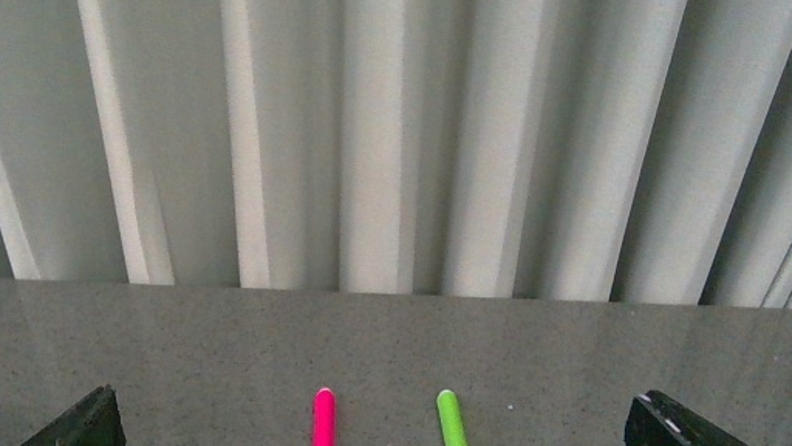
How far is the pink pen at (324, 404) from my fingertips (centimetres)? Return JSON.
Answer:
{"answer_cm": 38.4}
